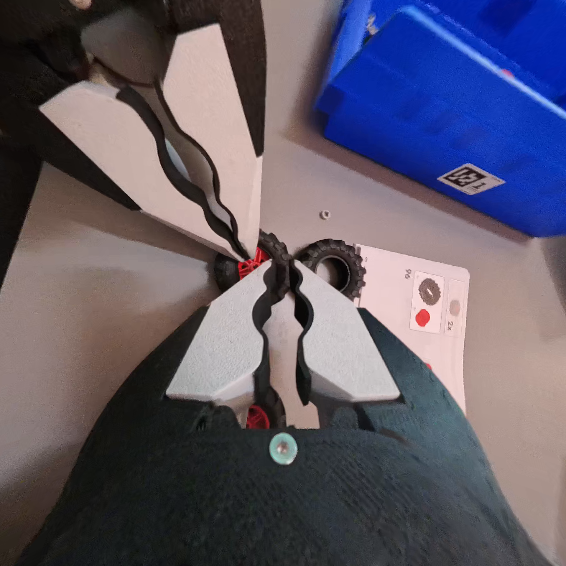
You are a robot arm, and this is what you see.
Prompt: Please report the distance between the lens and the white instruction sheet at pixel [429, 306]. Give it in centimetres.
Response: 22 centimetres

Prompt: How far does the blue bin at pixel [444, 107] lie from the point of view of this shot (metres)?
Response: 0.15 metres

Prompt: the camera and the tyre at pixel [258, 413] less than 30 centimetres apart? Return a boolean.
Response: True

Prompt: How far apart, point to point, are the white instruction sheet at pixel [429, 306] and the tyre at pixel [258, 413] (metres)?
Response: 0.18 metres

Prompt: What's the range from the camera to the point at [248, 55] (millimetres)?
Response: 80 millimetres

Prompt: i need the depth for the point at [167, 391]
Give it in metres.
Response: 0.06 metres

